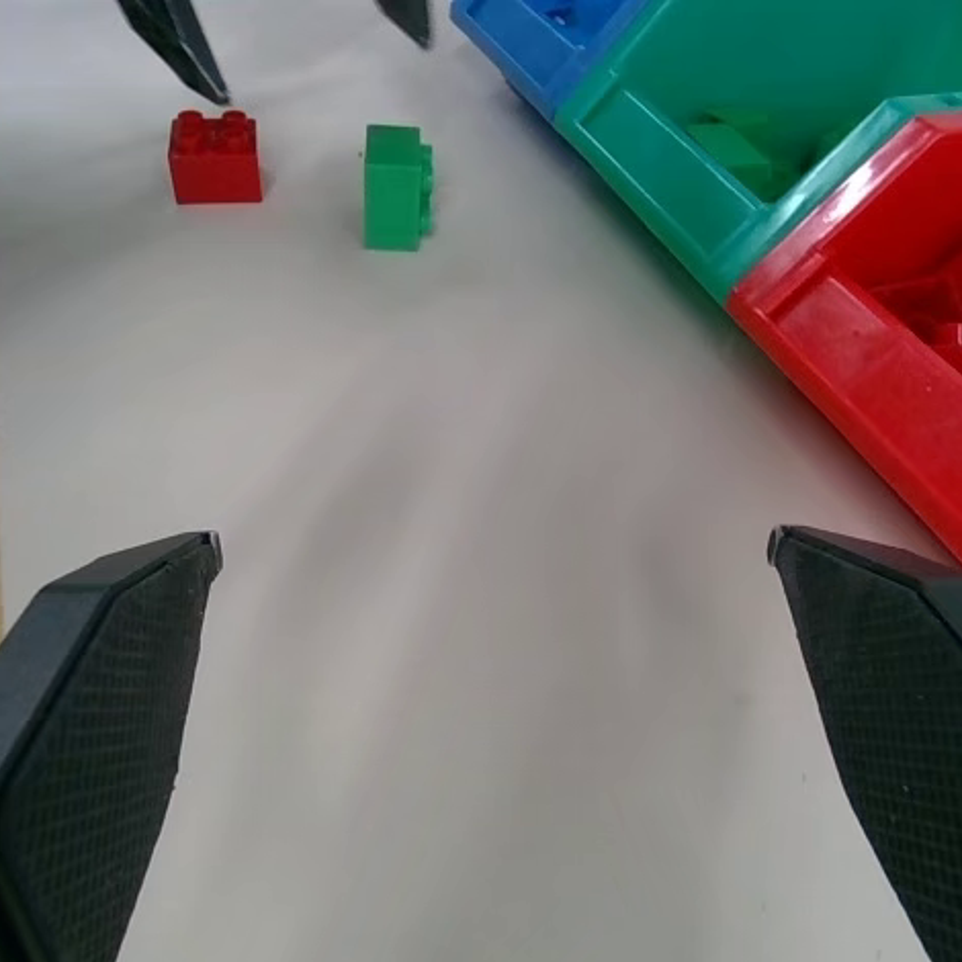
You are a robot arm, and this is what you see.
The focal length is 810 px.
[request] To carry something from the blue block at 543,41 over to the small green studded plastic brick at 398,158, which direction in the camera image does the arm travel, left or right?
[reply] left
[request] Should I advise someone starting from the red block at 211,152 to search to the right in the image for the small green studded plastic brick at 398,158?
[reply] yes
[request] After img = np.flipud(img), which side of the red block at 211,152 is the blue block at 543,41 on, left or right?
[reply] right
